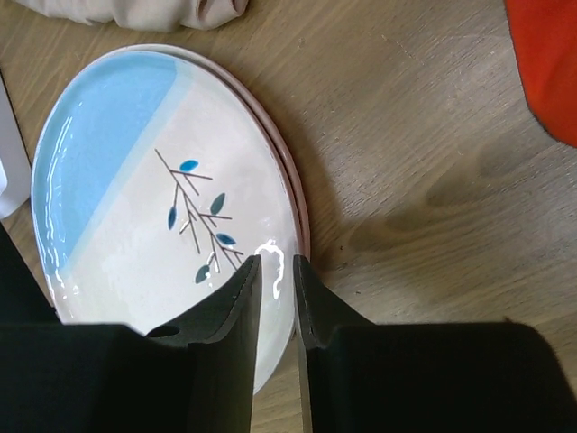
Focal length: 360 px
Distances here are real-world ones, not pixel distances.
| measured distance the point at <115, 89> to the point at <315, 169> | 13.2cm |
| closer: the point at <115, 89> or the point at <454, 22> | the point at <454, 22> |
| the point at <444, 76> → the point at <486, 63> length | 1.5cm |
